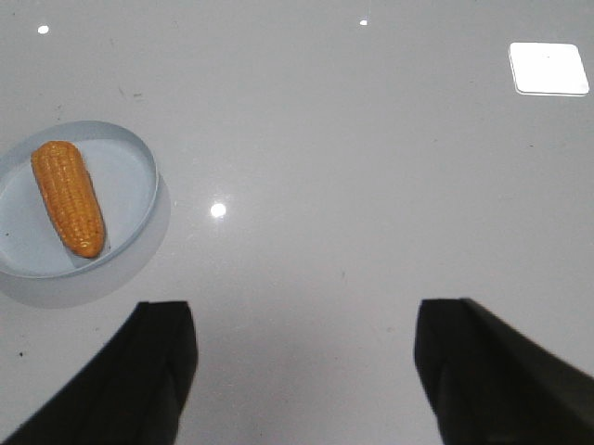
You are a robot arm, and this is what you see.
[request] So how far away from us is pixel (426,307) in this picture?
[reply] 10.7 centimetres
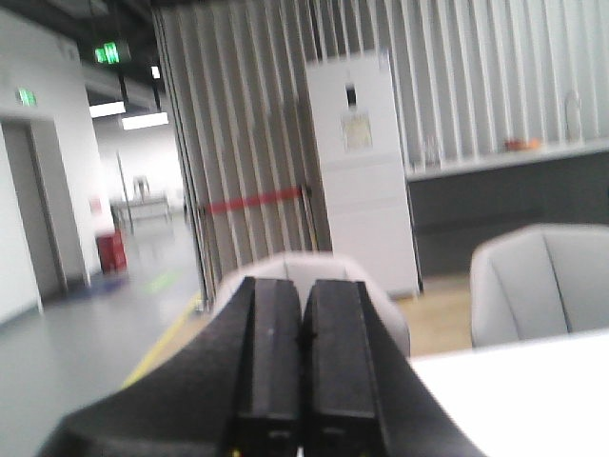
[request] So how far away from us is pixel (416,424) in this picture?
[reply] 7.0 centimetres
